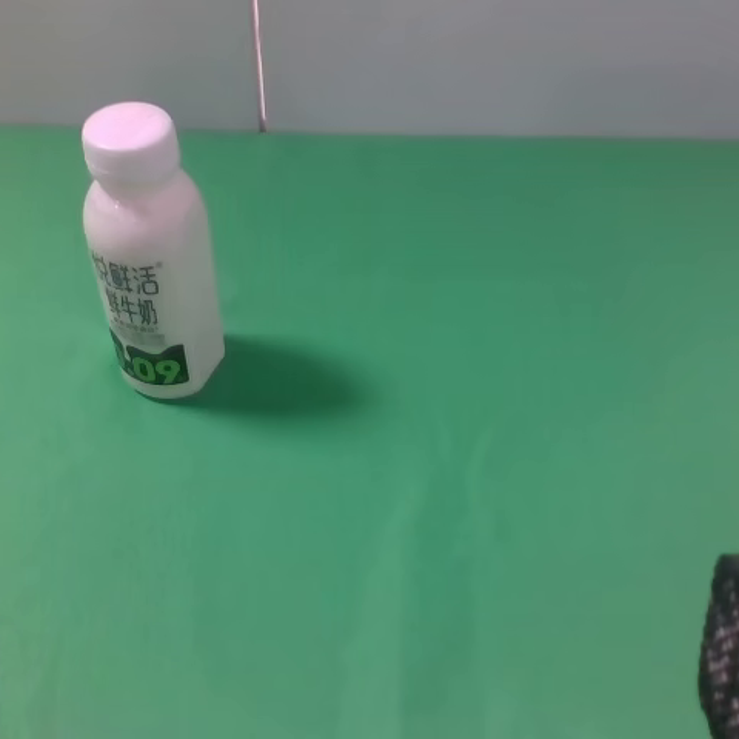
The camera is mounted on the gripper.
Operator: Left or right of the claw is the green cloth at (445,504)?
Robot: right
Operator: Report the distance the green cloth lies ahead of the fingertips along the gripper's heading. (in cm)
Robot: 29.1
